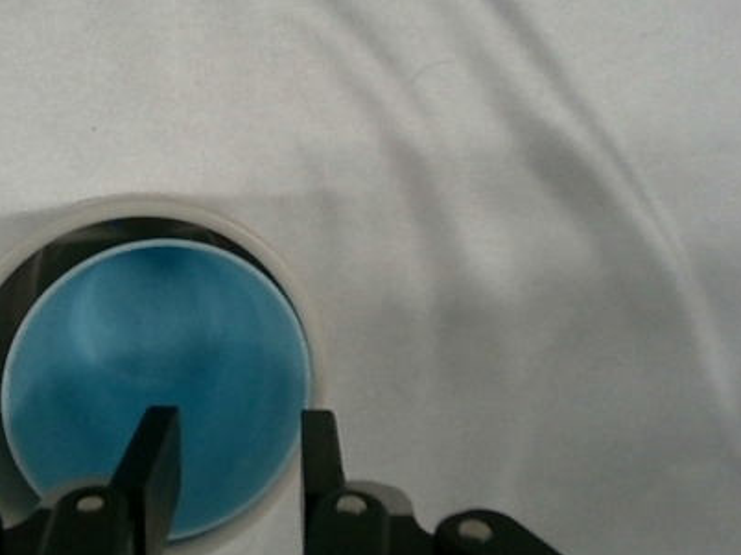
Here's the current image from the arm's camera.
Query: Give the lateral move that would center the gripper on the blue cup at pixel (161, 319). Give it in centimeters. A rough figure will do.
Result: Left: 3 cm.
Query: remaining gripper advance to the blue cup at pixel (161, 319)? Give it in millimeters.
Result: 84 mm.
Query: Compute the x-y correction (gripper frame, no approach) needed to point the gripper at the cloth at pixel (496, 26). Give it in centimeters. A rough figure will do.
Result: Right: 9 cm, then up: 12 cm.
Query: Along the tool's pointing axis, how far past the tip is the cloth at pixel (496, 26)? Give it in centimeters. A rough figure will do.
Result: 13 cm.
